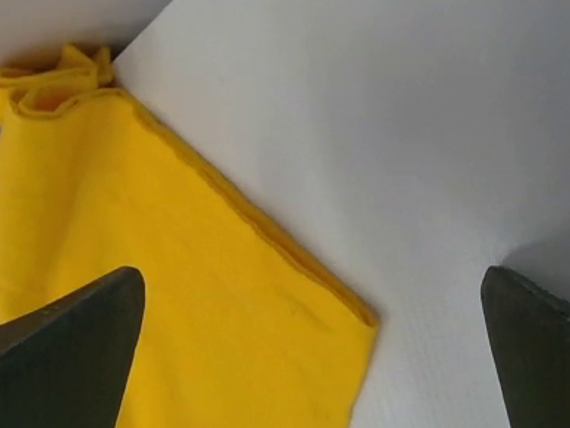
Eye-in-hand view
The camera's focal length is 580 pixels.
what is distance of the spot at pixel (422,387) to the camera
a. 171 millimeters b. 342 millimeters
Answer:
a
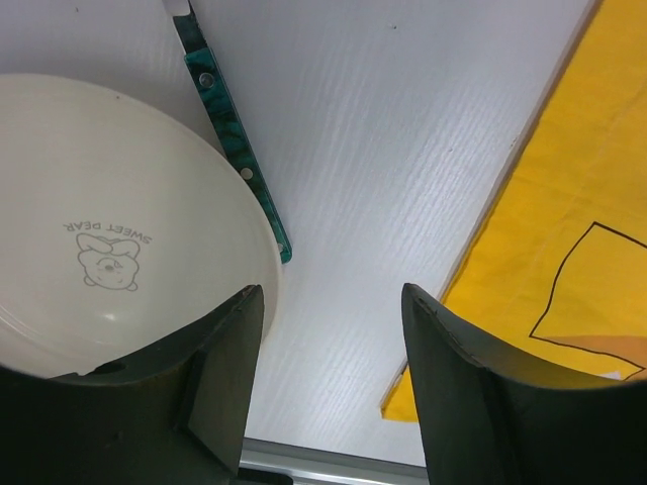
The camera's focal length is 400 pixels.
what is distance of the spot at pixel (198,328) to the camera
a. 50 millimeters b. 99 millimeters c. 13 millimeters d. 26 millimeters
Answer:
b
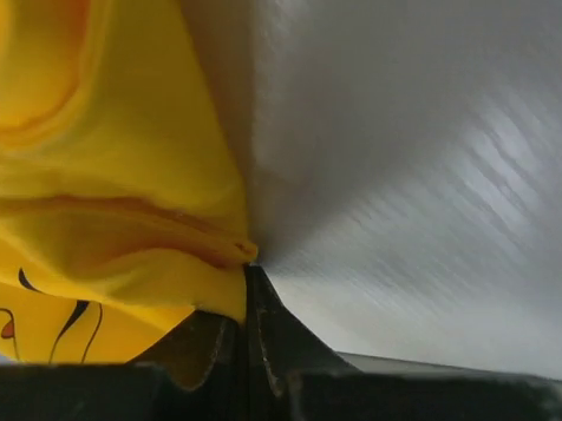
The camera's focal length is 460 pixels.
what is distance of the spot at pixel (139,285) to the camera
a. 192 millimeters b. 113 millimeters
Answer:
b
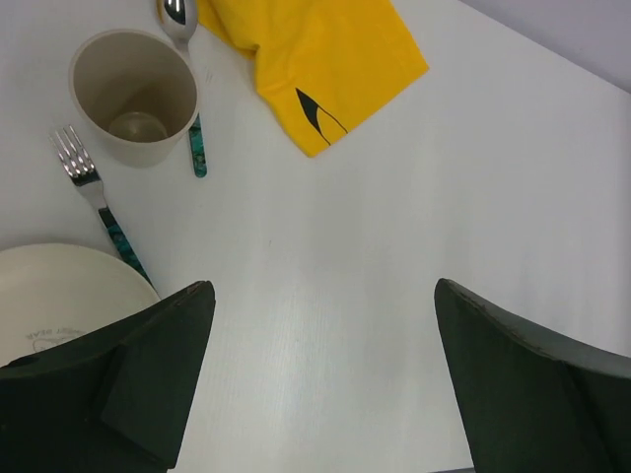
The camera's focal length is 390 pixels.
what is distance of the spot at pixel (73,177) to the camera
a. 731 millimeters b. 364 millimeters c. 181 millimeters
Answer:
b
